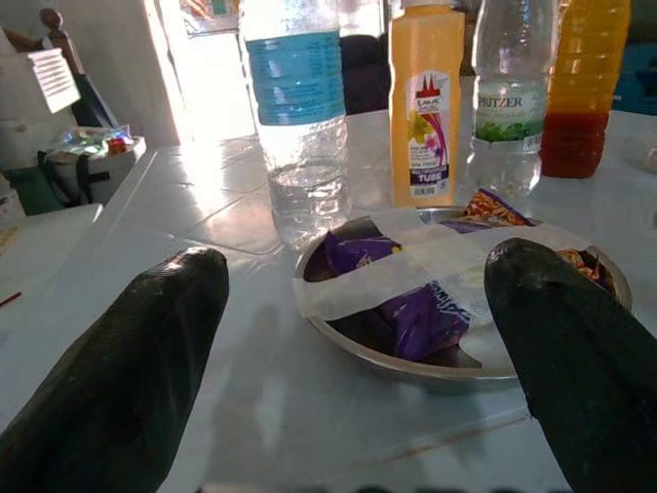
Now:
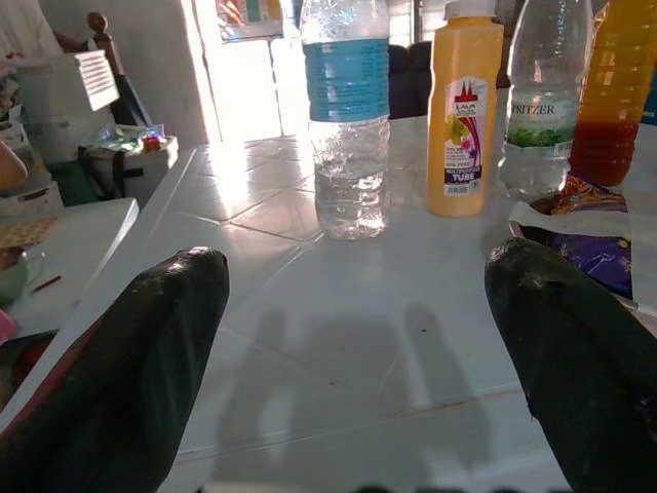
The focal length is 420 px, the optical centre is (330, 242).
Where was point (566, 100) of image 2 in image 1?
[533, 91]
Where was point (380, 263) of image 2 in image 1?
hidden
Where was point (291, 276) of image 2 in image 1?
[245, 297]
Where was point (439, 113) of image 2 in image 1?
[401, 110]
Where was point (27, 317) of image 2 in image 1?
out of view
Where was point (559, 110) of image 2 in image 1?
[527, 102]
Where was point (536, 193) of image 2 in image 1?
[507, 190]
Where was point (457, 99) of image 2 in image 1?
[418, 94]
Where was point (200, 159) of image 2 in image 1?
[160, 164]
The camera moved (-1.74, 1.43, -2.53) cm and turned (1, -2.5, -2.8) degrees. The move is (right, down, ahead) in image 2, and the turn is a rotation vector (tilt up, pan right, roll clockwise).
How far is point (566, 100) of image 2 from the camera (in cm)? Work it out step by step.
Same point in image 1: (533, 91)
Lens distortion: small
With the camera's turn undone = (533, 91) rotated by (-1, 2.5, 2.8) degrees = (562, 107)
Parallax in y = 107 - 100 = 7 px, too small to triangulate
Estimated depth ≈ 34.8 cm
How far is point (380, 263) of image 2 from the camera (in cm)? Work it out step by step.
Same point in image 1: hidden, so can't triangulate
Estimated depth ≈ 31.4 cm
